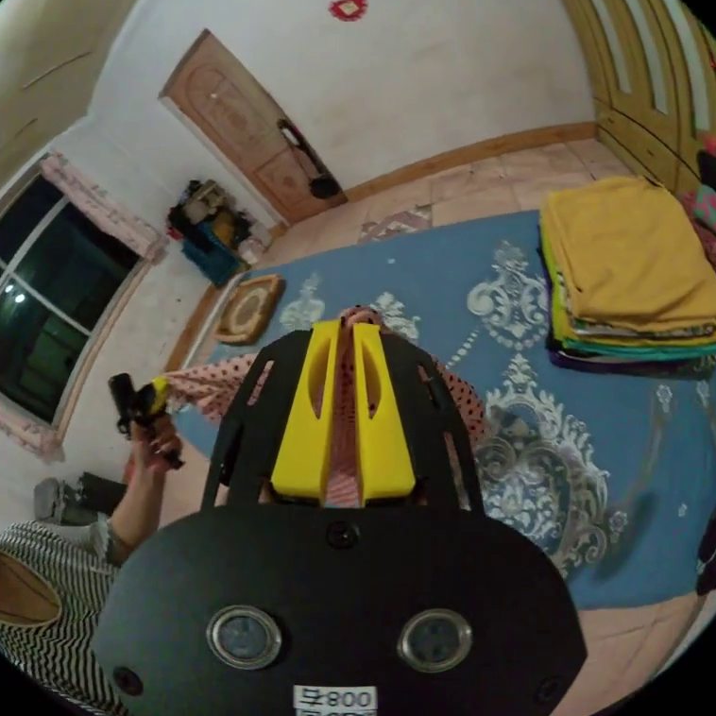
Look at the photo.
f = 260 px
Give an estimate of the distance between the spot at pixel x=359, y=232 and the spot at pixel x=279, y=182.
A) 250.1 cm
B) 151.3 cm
B
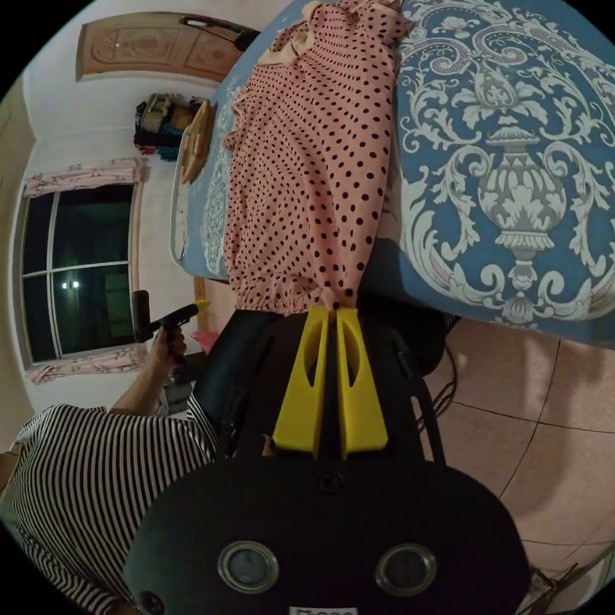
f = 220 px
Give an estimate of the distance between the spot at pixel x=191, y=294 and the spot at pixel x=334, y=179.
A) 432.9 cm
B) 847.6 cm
A
